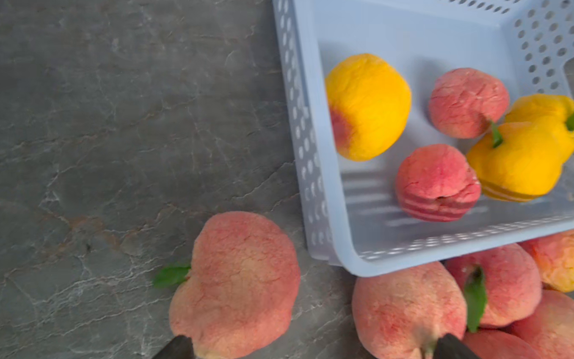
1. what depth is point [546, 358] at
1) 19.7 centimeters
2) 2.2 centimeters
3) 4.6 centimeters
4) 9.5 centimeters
1
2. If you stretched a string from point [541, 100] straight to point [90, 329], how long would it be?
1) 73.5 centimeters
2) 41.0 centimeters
2
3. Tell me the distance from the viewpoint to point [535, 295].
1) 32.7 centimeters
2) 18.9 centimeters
2
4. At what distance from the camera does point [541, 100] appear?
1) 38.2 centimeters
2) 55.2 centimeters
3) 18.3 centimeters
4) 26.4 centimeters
4
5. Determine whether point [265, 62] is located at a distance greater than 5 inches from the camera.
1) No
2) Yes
2
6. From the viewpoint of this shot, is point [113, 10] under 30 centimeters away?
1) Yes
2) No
1
